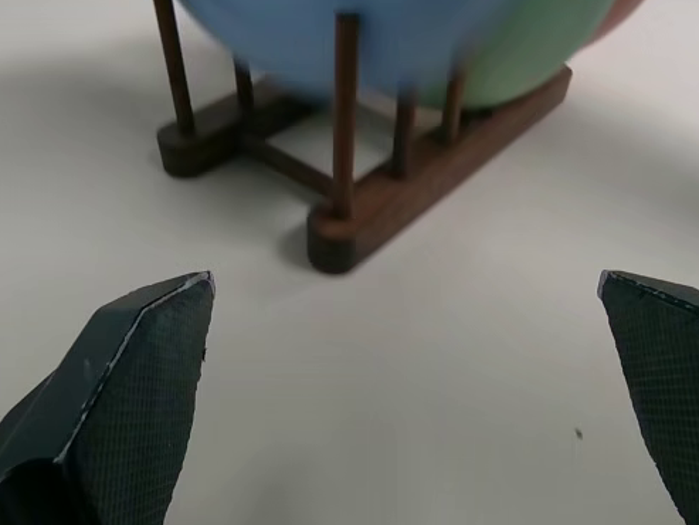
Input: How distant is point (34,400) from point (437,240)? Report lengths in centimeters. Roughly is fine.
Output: 19
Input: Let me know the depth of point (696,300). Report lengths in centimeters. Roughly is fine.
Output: 8
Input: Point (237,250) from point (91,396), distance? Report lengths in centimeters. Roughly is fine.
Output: 17
